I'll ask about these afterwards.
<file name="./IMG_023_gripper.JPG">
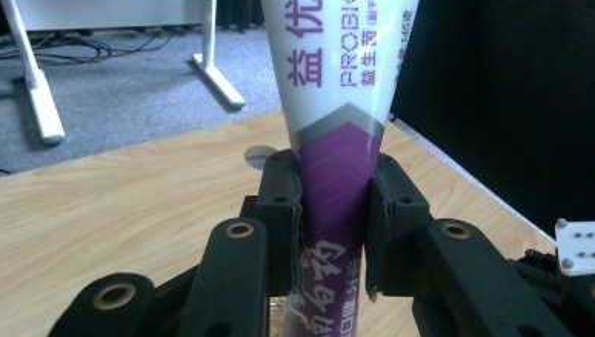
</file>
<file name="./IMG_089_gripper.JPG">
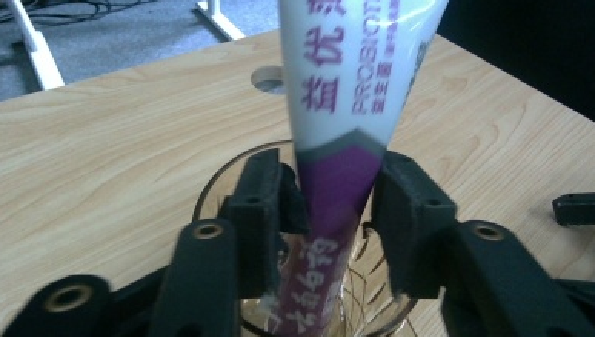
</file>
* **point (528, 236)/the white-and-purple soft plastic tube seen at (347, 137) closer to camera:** The white-and-purple soft plastic tube seen at (347, 137)
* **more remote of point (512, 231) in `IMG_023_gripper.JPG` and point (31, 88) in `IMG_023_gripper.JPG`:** Point (31, 88) in `IMG_023_gripper.JPG`
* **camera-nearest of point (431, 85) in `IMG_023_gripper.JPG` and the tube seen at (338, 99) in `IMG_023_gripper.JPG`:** The tube seen at (338, 99) in `IMG_023_gripper.JPG`
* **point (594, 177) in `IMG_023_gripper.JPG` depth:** 94.9 centimetres
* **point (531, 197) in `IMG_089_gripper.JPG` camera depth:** 26.8 centimetres
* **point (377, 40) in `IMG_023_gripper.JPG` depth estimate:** 7.5 centimetres
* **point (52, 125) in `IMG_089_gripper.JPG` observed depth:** 26.0 centimetres
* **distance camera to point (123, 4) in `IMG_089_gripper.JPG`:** 160.8 centimetres
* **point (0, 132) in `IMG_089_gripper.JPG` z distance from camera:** 25.0 centimetres
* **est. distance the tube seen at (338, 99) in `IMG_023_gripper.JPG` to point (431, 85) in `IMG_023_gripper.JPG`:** 137.7 centimetres
